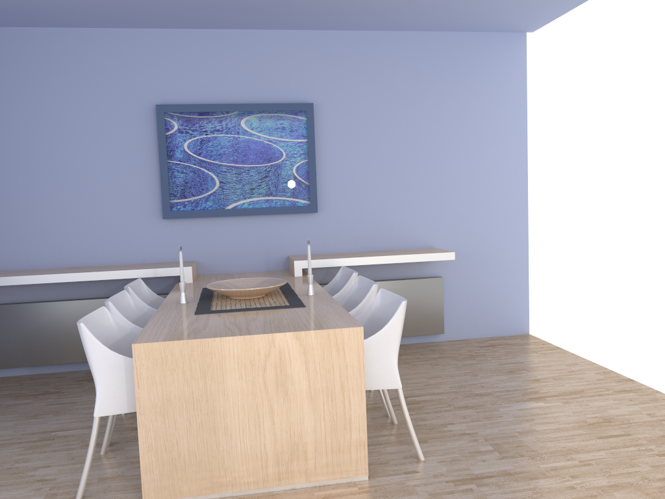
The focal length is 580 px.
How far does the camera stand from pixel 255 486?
2.57 meters

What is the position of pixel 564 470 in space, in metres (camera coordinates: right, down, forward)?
(1.08, 1.03, 2.68)

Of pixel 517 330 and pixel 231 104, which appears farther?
pixel 517 330

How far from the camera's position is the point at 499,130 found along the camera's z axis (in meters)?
5.09

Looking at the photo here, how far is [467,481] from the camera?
2.61 meters

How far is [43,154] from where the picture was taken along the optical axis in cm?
449

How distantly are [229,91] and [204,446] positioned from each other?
3.06 m

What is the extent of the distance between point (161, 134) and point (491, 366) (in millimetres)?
3125

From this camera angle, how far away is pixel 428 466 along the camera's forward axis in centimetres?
276

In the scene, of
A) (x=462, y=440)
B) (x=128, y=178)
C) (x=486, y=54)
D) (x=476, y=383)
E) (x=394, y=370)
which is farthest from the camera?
(x=486, y=54)

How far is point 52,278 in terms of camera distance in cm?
414

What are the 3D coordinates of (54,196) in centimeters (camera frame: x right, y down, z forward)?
(-219, -42, 453)

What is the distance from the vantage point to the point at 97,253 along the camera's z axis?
4.61 m

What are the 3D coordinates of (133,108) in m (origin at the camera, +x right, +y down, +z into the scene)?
(-1.58, -1.12, 4.57)

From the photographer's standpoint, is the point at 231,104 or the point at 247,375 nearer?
the point at 247,375

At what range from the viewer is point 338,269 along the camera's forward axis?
16.2 feet

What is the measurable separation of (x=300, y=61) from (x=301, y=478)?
3.37 metres

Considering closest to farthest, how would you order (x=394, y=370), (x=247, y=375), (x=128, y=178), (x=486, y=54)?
(x=247, y=375) < (x=394, y=370) < (x=128, y=178) < (x=486, y=54)

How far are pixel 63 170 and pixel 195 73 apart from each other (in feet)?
4.21

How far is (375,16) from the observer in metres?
4.47

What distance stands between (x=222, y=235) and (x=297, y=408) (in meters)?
2.46

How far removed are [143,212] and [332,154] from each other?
1.62 metres

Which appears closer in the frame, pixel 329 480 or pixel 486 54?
pixel 329 480
